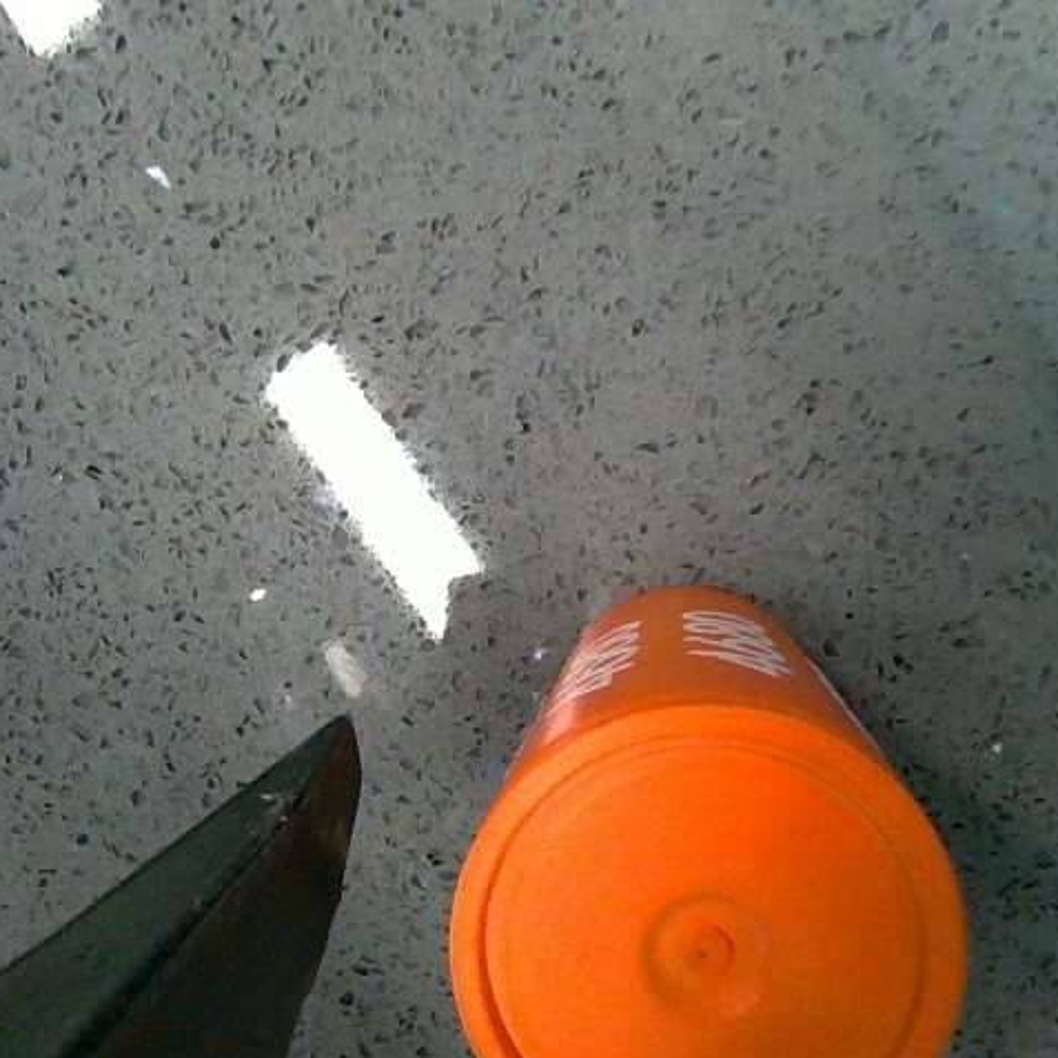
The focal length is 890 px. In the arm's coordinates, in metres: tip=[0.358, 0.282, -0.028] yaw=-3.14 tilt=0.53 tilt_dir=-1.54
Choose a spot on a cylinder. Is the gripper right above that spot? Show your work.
Cylinder: pixel (708, 886)
Where the gripper would land: (700, 741)
Error right in the picture ≈ -0.001 m
Error up in the picture ≈ -0.007 m
Picture right, in the arm's axes = (cos(yaw), sin(yaw)) = (cos(-3.14), sin(-3.14)) = (-1.000, -0.002)
Picture up, in the arm's axes = (-sin(yaw), cos(yaw)) = (0.002, -1.000)
Move = error right * picture right + error up * picture up = -0.001 * (-1.000, -0.002) + (-0.007) * (0.002, -1.000) = (0.001, 0.007) m
Target = tip + move = (0.358, 0.282) + (0.001, 0.007) = (0.359, 0.289) m
Length of the move = sqrt(0.001^2 + 0.007^2) = 0.007 m
Lined up (within 0.02 m)? 0.007 < 0.02, so yes
